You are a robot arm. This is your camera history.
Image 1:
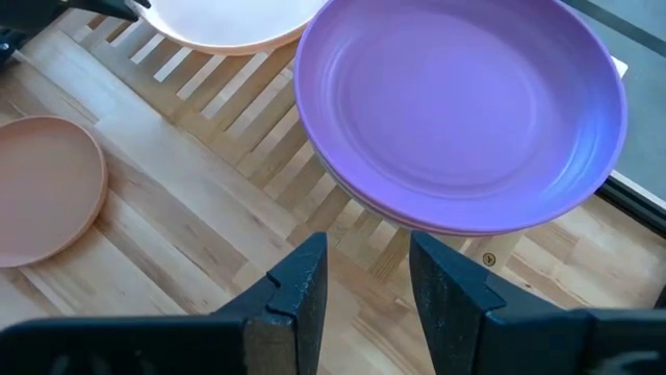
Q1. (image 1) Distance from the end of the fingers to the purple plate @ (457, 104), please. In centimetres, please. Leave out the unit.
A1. 15.1

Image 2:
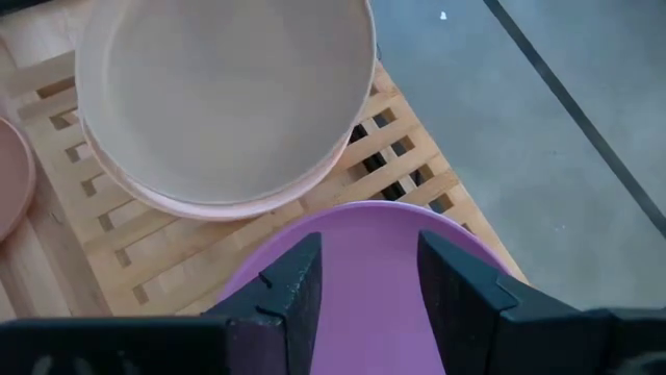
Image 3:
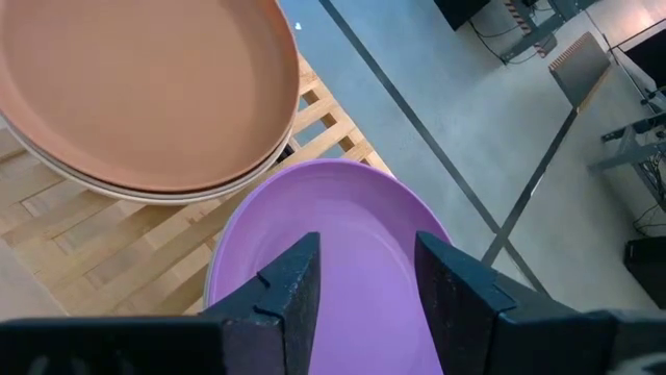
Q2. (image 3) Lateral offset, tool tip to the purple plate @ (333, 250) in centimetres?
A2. left: 1.4

